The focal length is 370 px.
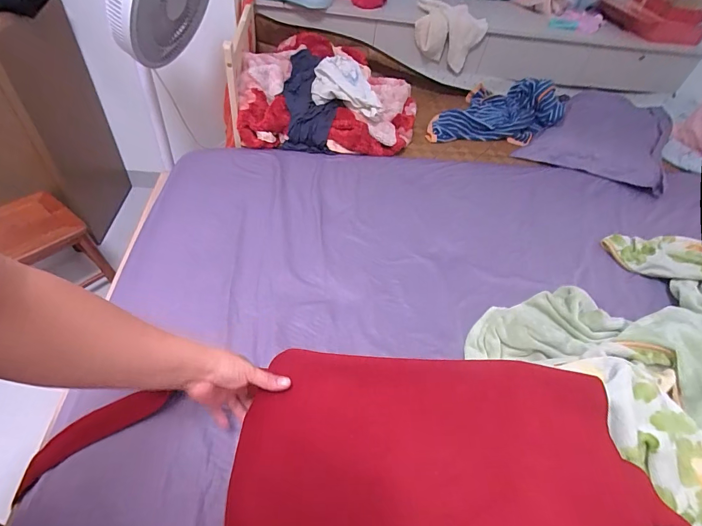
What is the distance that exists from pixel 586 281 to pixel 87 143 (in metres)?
1.757

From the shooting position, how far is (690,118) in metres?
1.159

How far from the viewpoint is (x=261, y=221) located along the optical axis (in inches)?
33.56

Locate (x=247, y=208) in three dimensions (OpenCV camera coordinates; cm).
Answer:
(-24.1, -12.6, 86.5)

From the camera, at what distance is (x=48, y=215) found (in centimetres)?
106.7

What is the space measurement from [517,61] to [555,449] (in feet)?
4.330

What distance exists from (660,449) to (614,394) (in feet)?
0.242

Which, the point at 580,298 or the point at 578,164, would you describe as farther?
the point at 578,164

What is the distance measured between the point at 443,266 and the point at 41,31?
1350 mm

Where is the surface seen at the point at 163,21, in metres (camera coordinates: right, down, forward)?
(-0.412, -0.530, 0.811)

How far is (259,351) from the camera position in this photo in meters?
0.656

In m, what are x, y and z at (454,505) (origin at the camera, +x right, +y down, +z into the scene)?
(0.112, 0.262, 0.400)

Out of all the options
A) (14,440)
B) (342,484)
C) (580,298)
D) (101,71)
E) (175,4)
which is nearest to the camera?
(342,484)

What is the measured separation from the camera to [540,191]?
1.005m

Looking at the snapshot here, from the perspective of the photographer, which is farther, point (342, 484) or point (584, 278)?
point (584, 278)

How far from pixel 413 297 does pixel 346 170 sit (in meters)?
0.385

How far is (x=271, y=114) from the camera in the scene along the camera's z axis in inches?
37.98

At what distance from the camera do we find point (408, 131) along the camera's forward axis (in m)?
1.104

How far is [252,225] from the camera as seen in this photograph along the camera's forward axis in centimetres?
84.3

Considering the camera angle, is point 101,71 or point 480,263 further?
point 101,71

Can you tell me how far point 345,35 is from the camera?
1162 mm

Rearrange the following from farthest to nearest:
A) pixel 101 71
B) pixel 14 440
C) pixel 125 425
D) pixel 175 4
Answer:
1. pixel 101 71
2. pixel 14 440
3. pixel 175 4
4. pixel 125 425

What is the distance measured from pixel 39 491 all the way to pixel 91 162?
1.409 meters
